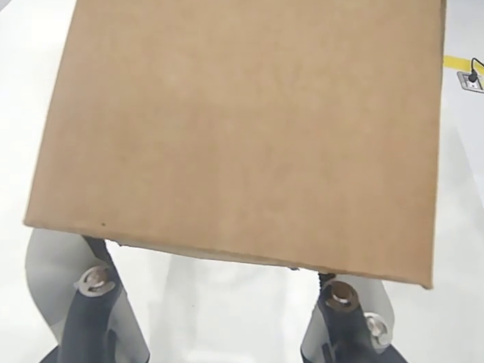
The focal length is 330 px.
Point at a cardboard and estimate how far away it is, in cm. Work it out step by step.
Position in the image: (245, 99)
Edges: (64, 48), (439, 118)
Span in pixels = √((439 − 64)² + (118 − 48)²) = 381 px
Physical span ≈ 9.1 cm
Distance from the camera = focal length × physical span ÷ span in pixels = 330 × 9.1 ÷ 381 = 7.9 cm
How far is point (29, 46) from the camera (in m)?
0.38
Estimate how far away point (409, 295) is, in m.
0.27
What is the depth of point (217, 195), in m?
0.07
